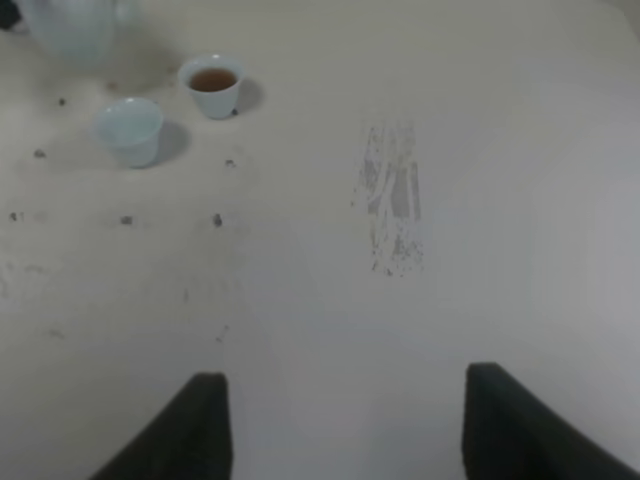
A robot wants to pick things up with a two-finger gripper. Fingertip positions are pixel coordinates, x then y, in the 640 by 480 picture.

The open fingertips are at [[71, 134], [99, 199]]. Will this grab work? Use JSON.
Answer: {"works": false, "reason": "slips"}

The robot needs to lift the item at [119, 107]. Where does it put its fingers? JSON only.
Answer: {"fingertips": [[88, 159], [181, 135]]}

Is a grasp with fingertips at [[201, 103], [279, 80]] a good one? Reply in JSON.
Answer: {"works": false, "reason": "finger_hits_object"}

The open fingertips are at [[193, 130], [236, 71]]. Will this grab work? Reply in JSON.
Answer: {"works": true}

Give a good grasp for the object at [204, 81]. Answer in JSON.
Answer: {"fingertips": [[172, 105], [258, 94]]}

